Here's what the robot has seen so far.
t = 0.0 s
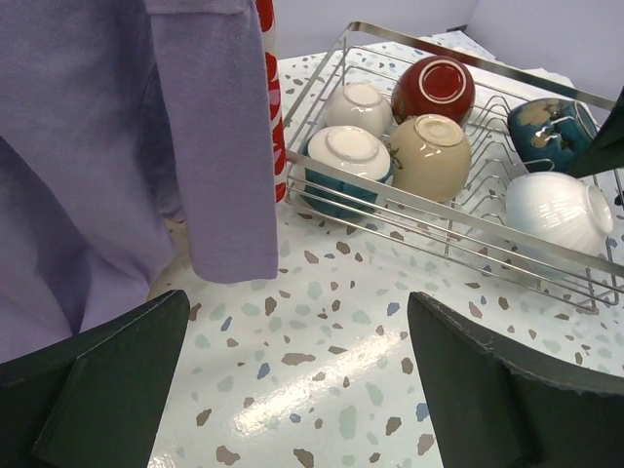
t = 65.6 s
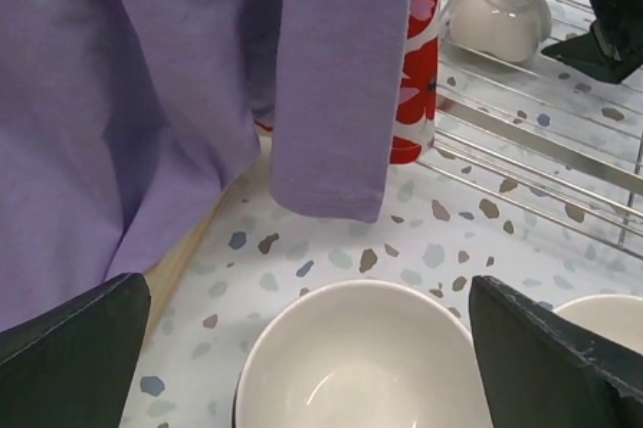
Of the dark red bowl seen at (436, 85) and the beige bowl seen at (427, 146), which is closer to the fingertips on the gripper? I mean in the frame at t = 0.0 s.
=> the beige bowl
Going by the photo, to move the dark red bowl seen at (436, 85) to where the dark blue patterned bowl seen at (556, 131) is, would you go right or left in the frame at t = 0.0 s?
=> right
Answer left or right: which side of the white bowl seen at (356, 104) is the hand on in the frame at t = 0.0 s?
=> left
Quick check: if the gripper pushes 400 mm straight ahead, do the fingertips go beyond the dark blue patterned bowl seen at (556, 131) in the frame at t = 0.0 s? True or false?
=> true
